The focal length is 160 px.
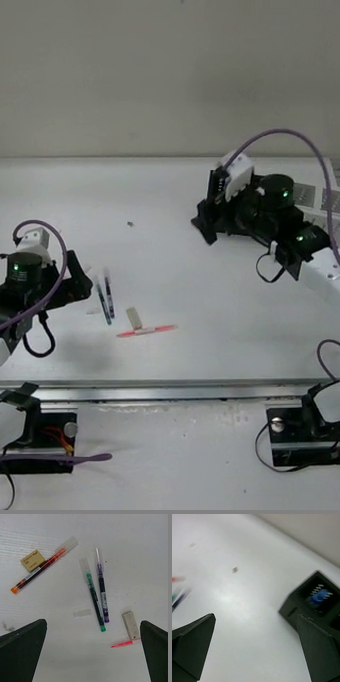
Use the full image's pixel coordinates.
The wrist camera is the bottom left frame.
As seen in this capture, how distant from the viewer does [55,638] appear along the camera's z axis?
0.272 m

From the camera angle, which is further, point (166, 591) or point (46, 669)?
point (166, 591)

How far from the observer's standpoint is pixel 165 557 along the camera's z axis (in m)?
0.338

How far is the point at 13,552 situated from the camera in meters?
0.262

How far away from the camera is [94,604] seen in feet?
0.941

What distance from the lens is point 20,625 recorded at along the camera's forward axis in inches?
10.22

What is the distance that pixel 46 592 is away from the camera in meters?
0.272

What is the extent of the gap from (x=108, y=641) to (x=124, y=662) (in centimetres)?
5.8

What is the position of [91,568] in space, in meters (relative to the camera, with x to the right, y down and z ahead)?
(0.014, -0.055, 0.293)

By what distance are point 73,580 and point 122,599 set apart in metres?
0.105

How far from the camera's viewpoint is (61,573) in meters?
0.279

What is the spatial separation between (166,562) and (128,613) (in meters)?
0.154

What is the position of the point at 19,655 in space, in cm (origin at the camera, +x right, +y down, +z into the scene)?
(-4.2, 3.8, 10.3)

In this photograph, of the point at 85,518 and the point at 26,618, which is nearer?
the point at 26,618

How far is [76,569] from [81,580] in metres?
0.021

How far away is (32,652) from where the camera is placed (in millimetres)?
123
